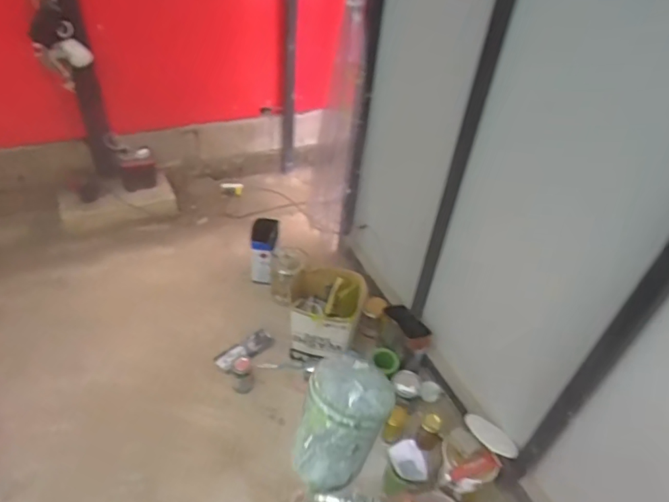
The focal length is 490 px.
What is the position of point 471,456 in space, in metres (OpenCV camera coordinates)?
(0.404, 0.605, 1.450)

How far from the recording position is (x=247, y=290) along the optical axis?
7.056ft

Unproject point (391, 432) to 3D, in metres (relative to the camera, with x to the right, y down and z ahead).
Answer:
(0.196, 0.626, 1.694)

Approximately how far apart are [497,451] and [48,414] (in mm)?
1479

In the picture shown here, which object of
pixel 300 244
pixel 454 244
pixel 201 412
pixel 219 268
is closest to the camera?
pixel 454 244

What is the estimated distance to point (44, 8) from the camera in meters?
1.78

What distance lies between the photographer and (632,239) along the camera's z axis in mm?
1162

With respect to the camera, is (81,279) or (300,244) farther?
(300,244)

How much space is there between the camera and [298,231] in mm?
2455

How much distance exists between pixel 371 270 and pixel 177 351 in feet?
2.83

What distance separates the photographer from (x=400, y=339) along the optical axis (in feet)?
6.02

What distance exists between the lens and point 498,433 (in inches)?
58.56

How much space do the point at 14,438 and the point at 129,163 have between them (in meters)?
1.25

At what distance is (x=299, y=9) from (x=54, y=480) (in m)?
1.97

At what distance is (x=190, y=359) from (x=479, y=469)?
112.8 cm

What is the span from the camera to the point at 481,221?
125.8 cm

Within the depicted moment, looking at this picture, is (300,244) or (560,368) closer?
(560,368)

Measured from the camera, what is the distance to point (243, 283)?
2190mm

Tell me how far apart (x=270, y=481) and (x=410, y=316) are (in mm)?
741

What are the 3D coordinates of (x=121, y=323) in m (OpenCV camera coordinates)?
(-0.873, 0.296, 2.011)

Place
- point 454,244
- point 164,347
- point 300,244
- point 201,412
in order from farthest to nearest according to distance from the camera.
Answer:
point 300,244 → point 164,347 → point 201,412 → point 454,244

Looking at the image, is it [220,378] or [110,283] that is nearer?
[220,378]

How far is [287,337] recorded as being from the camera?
203.0 cm
